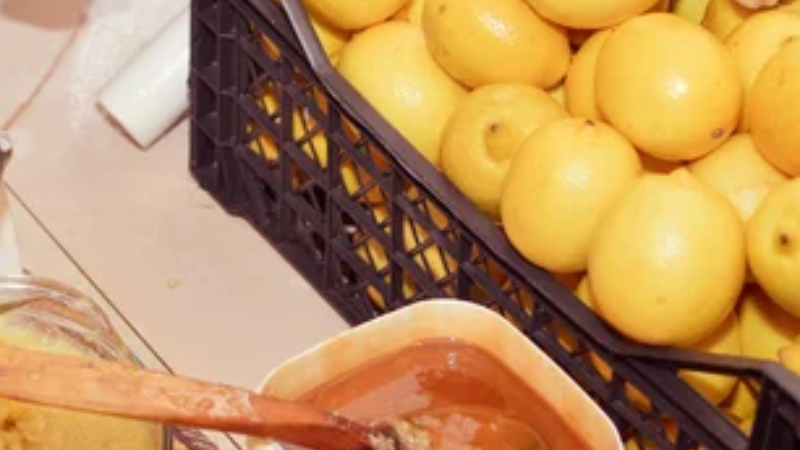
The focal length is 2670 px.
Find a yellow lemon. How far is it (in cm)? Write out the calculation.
Pixel: (667, 260)
Opposite edges: (657, 344), (678, 173)
Size in the image = sqrt((678 - 657)^2 + (344 - 173)^2) = 172 px
True size ≈ 6.6 cm
Depth = focal length * true size / size in the image = 2670 * 6.6 / 172 = 102.5 cm
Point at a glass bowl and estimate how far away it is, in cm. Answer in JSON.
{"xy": [27, 315], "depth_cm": 113.3}
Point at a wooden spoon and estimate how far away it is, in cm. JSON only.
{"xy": [244, 412], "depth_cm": 102.3}
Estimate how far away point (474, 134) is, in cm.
111.7
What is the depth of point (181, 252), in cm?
125.7
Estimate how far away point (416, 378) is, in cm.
108.6
